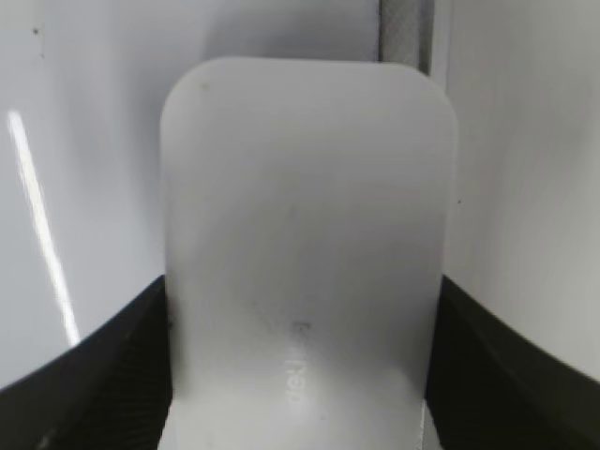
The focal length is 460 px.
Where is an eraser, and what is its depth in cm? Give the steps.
Pixel: (304, 245)
Edge pixels: (166, 254), (442, 254)
Size in the image = 442 - 166 = 276 px
Physical size ≈ 6.2 cm
Distance from the camera = focal length · physical size / size in the image = 460 · 6.2 / 276 = 10.3 cm
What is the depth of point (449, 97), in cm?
14.1
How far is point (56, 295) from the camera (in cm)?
16.7
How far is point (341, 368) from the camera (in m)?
0.11
